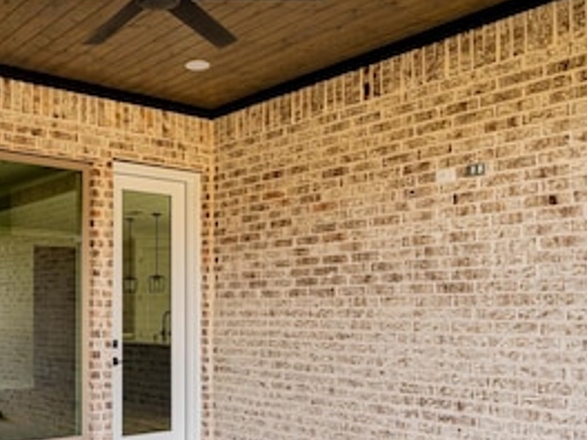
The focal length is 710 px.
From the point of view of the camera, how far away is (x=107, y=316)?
5486mm

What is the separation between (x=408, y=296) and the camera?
4.84m

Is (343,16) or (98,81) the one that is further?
(98,81)

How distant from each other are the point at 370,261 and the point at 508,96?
4.45ft

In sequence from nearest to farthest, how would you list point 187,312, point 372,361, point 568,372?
point 568,372 < point 372,361 < point 187,312

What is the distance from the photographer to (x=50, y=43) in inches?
183

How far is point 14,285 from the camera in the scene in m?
5.02

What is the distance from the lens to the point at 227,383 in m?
5.92

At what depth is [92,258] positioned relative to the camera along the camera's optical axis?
544 cm

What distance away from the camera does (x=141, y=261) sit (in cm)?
585

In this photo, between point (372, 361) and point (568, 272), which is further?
point (372, 361)

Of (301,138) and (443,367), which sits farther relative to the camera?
(301,138)

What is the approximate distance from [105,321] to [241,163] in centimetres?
179

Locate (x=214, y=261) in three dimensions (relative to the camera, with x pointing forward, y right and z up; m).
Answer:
(6.23, -0.72, -0.37)

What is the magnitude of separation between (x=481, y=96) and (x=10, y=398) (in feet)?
12.4

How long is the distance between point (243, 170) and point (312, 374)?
187 centimetres

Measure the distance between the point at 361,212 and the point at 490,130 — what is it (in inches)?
40.8

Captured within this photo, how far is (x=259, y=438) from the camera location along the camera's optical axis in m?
5.61

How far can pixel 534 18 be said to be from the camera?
175 inches

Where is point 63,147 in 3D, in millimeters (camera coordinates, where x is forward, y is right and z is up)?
(5347, -1794, 564)

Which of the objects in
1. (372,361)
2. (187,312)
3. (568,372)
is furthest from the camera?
(187,312)

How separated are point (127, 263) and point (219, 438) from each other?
67.1 inches

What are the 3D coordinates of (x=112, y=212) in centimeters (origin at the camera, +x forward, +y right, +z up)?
(563, -149, 6)
